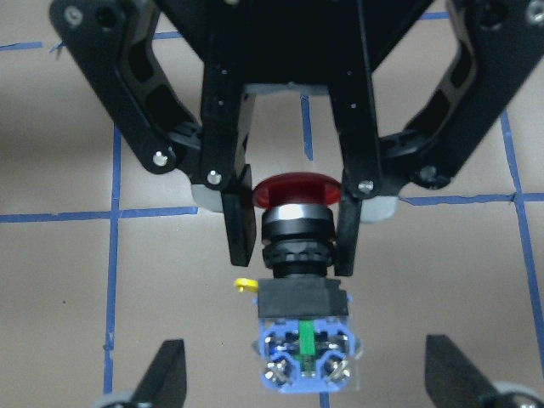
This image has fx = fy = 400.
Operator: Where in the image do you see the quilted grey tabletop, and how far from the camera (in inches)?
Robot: I don't see any quilted grey tabletop in this image.
Operator: Give a pixel on the tabletop, and its distance along the optical axis in inches.
Robot: [51, 281], 18.4 inches
Operator: For this photo, is the spot at [273, 80] or the spot at [320, 128] closer to the camera? Reply in plain English.
Robot: That's the spot at [273, 80].
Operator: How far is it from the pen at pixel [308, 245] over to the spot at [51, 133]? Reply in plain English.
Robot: I can't find the pen in this picture.
